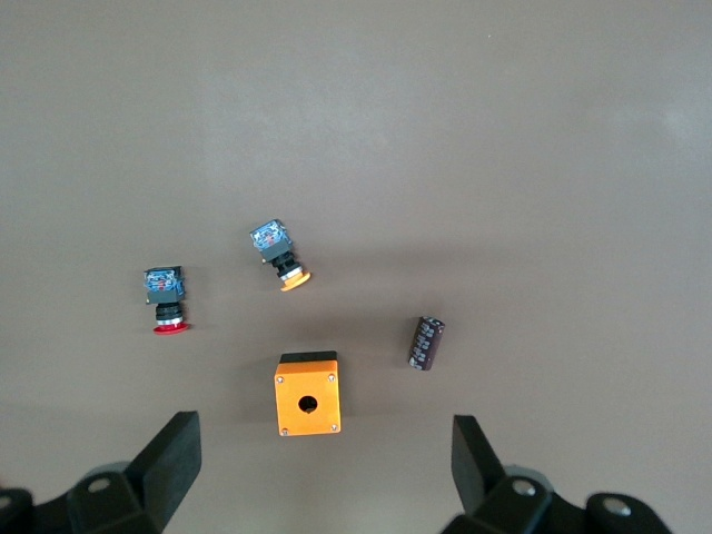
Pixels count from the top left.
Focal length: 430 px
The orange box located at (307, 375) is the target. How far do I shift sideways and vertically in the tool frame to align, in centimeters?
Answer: Move 4.4 centimeters to the left and 9.9 centimeters down.
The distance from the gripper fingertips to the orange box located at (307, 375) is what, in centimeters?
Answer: I estimate 33.5 centimeters.
